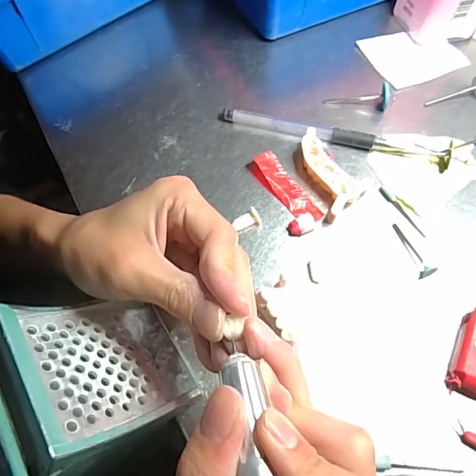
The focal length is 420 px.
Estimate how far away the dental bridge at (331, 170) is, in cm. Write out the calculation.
Opposite edges: (302, 137), (357, 200)
Real span ~ 5.8 cm
Apparent span = sqrt((357 - 302)**2 + (200 - 137)**2) = 84 px
Depth = focal length * real span / apparent span = 420 * 5.8 / 84 = 29.0 cm
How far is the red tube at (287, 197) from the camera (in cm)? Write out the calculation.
Opposite edges: (253, 158), (312, 230)
Real span ~ 6.3 cm
Apparent span = sqrt((312 - 253)**2 + (230 - 158)**2) = 93 px
Depth = focal length * real span / apparent span = 420 * 6.3 / 93 = 28.5 cm
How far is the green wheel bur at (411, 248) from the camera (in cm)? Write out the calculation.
Opposite edges: (391, 225), (435, 272)
Real span ~ 4.0 cm
Apparent span = sqrt((435 - 391)**2 + (272 - 225)**2) = 64 px
Depth = focal length * real span / apparent span = 420 * 4.0 / 64 = 26.2 cm
